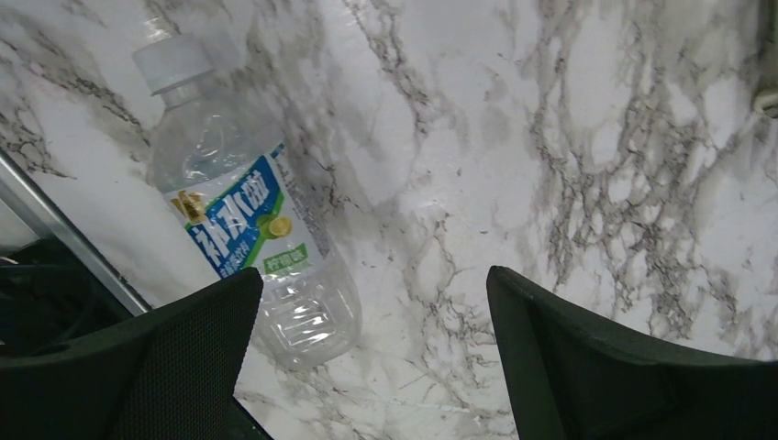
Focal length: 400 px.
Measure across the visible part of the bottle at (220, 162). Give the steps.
Actual span ≈ 19.3 cm
Opposite edges: (140, 50), (352, 347)
Apparent span = √((352 − 140)² + (347 − 50)²) = 365 px
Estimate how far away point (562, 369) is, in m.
0.09
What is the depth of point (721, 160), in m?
0.33
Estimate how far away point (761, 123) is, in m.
0.32
